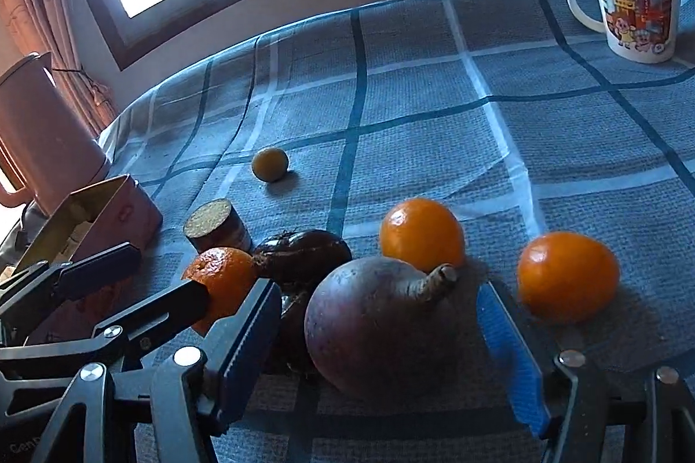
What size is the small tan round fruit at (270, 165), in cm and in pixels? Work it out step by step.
Real size ≈ 2.5 cm
Edges: (270, 147), (270, 182)
Size in pixels = 182 − 147 = 35 px
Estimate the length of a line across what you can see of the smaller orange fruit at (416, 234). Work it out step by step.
Real size ≈ 3.5 cm
Edges: (379, 234), (463, 234)
Size in pixels = 463 − 379 = 84 px
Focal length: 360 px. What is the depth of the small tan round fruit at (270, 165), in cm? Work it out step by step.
Distance = focal length × real size / size in pixels = 360 × 2.5 / 35 = 25.7 cm
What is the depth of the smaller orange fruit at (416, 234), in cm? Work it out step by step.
Distance = focal length × real size / size in pixels = 360 × 3.5 / 84 = 15.0 cm
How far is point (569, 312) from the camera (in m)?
0.107
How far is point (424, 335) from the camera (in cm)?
9.9
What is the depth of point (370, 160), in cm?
23.9
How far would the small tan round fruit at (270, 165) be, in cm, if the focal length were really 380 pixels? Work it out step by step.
Distance = focal length × real size / size in pixels = 380 × 2.5 / 35 = 27.1 cm
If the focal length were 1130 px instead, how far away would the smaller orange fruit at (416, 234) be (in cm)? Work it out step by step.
Distance = focal length × real size / size in pixels = 1130 × 3.5 / 84 = 47.1 cm
